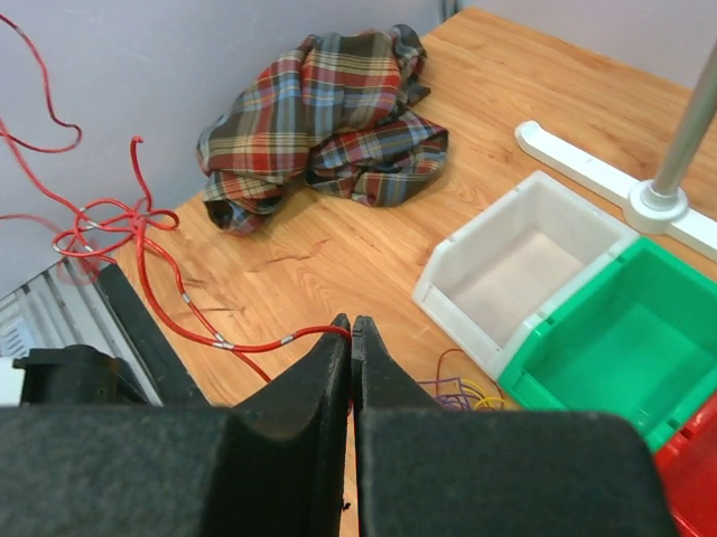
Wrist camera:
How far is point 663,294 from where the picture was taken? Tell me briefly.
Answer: From where the picture was taken, point 663,294 is about 43.0 centimeters away.
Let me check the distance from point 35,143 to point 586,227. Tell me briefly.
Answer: Point 35,143 and point 586,227 are 62.3 centimeters apart.
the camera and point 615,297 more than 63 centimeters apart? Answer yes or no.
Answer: no
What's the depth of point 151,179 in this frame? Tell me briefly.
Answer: Point 151,179 appears at a camera distance of 68.8 centimeters.
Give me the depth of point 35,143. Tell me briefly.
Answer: The distance between the lens and point 35,143 is 57.3 centimeters.
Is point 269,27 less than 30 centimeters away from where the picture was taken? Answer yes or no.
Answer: no
